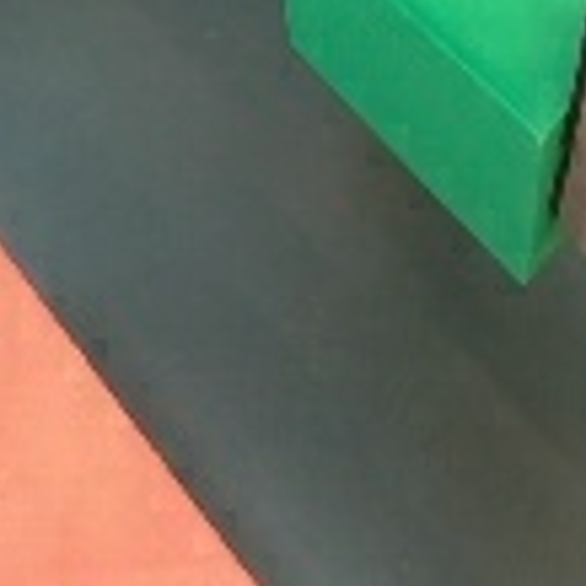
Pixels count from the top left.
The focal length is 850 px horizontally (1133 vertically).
how far away is point (556, 174) from point (217, 153)
(in metres) Tell me briefly.
Answer: Estimated: 0.106 m.
How far into the scene is point (217, 153), counting from the camera? (in metres) Tell me briefly.
Answer: Estimated at 0.220 m.
How far off is point (508, 45) from whoever took this picture? (in metres) Answer in a sentence.
Answer: I'd say 0.134 m.
is the camera less than 0.07 m away from point (583, 13)
Answer: No
I need to know: is point (357, 223) nearer the camera than point (556, 174) is?
Answer: No
Taking 0.1 m as the threshold, is point (29, 153) beyond it from the camera?
Answer: Yes
